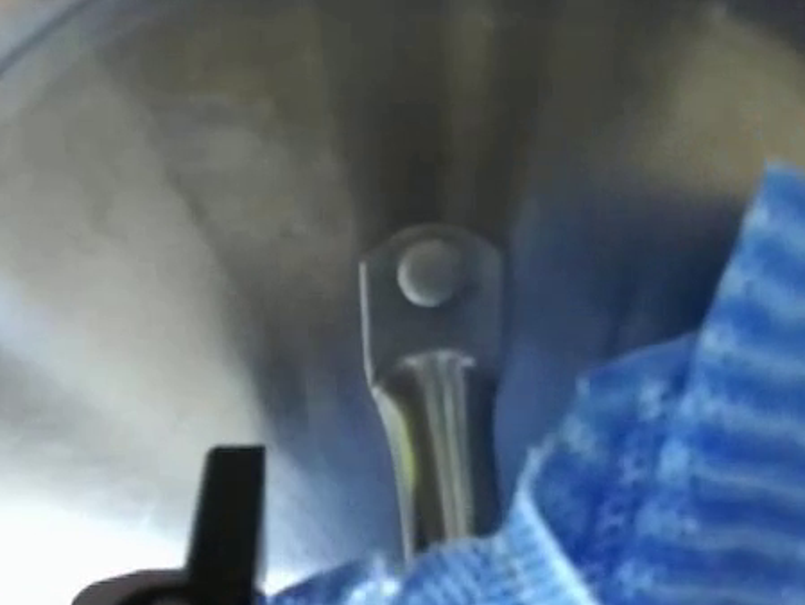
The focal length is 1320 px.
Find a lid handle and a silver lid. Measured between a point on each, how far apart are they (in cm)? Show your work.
Lid handle: at (438, 408), depth ≈ 16.9 cm
Silver lid: at (164, 227), depth ≈ 17.3 cm
Difference across the image ≈ 4.3 cm
Depth difference = 17.3 - 16.9 = 0.4 cm
Distance = √(difference across the image² + depth difference²) = √(4.3² + 0.4²) = 4.3 cm
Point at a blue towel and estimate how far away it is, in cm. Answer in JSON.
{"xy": [737, 548], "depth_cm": 15.7}
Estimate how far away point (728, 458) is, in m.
0.156
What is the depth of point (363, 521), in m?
0.184
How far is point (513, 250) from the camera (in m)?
0.171
